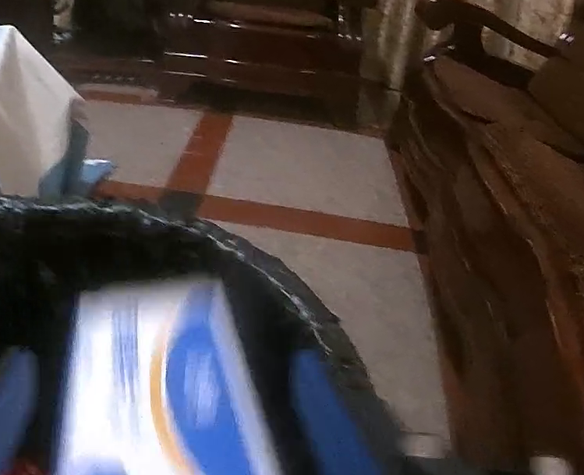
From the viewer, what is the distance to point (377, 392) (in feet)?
2.876

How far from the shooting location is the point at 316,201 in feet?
4.590

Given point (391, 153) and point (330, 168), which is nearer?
point (330, 168)

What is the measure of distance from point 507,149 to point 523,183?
0.136m

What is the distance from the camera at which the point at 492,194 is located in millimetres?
874

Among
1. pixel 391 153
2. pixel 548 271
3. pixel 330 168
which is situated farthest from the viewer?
pixel 391 153

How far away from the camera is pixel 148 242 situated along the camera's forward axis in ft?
0.987

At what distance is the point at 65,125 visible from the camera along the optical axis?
0.990 meters

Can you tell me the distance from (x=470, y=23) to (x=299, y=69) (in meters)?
0.684

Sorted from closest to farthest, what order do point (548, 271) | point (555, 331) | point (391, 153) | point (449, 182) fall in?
point (555, 331)
point (548, 271)
point (449, 182)
point (391, 153)

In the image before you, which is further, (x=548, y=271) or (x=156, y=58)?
(x=156, y=58)

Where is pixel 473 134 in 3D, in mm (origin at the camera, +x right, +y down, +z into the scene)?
(436, -230, 1052)

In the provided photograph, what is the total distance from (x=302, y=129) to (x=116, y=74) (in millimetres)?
922

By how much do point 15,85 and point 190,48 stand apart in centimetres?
110.0

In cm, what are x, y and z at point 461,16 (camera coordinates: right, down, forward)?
(62.3, -72.7, 145.5)

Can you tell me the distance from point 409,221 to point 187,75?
103.4 centimetres

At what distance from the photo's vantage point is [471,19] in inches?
57.15

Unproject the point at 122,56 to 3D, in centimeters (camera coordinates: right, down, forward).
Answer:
(-73.0, -82.3, 195.1)

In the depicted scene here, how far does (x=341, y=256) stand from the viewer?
120.5cm

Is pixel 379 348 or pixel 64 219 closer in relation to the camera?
pixel 64 219

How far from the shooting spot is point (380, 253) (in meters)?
1.243

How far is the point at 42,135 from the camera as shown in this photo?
2.999 feet

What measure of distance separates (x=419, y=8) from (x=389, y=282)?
99.7 cm
